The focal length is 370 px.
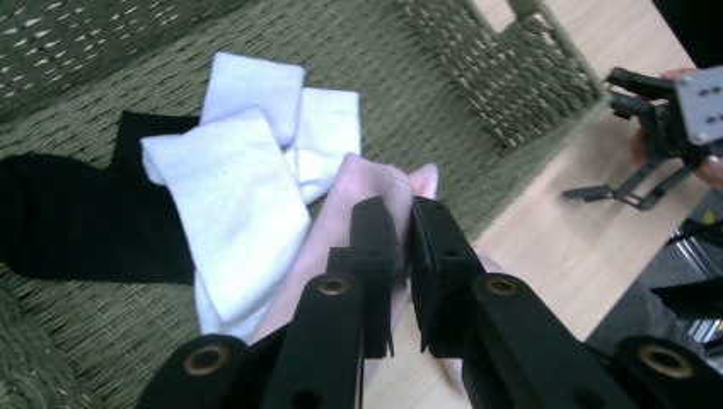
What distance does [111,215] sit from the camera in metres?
0.24

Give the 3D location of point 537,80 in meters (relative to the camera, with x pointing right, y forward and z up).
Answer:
(0.137, 0.282, 0.094)

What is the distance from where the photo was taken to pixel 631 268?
15.05 inches

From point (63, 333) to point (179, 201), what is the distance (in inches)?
4.35

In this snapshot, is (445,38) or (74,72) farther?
(445,38)

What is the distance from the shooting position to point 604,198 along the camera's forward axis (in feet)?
1.14

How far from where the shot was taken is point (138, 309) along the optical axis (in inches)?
9.87

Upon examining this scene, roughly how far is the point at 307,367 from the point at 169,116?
271 mm

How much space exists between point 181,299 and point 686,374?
27.3 centimetres

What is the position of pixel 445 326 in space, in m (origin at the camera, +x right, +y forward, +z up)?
(0.019, 0.081, -0.027)

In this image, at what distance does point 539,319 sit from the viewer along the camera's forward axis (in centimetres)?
6.1

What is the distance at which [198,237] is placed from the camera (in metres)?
0.24

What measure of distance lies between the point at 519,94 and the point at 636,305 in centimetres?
33.5

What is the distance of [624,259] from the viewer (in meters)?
0.38

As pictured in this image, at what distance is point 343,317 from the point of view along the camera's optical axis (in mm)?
62

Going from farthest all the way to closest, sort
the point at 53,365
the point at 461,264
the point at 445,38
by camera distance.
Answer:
1. the point at 445,38
2. the point at 53,365
3. the point at 461,264
